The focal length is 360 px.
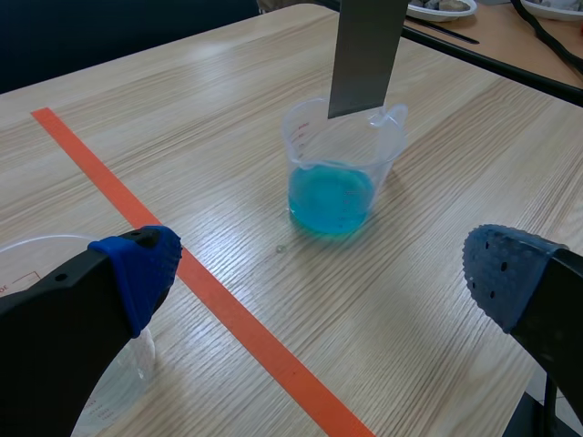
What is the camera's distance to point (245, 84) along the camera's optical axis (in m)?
0.477

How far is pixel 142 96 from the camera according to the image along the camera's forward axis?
0.445 meters

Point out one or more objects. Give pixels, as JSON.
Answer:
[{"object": "blue beaker", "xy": [339, 174]}]

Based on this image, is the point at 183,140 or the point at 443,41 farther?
the point at 443,41

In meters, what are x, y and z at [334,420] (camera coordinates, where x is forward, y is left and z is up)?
(0.219, -0.025, -0.121)

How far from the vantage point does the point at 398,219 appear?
331 millimetres

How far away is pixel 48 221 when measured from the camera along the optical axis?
30.7 cm

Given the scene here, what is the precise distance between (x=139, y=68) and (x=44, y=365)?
518mm

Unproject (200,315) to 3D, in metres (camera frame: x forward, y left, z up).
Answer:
(0.259, 0.068, -0.066)

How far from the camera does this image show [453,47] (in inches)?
23.28

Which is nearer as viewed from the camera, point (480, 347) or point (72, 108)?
point (480, 347)

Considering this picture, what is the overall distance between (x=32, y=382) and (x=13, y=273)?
0.542 feet

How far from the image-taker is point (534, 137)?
1.416 feet

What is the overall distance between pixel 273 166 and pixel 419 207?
15.1 cm

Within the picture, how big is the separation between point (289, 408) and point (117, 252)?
7.11 inches

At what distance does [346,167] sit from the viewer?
0.257 meters

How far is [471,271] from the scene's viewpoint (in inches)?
4.32

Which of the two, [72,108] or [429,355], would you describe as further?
[72,108]
